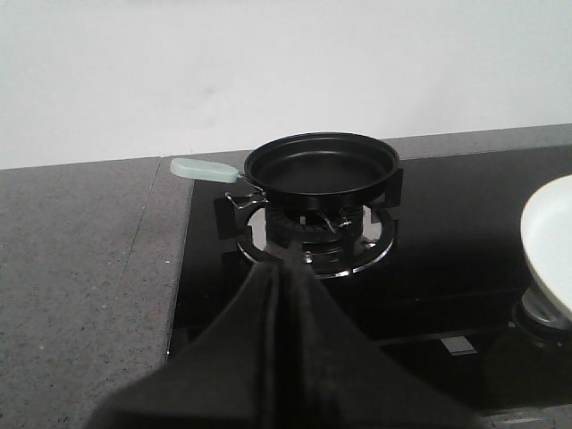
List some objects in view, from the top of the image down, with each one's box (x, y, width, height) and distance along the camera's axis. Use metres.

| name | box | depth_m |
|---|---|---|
| black frying pan | [171, 132, 228, 78] | 0.518 |
| black gas stove | [169, 147, 403, 267] | 0.435 |
| white plate | [520, 175, 52, 145] | 0.336 |

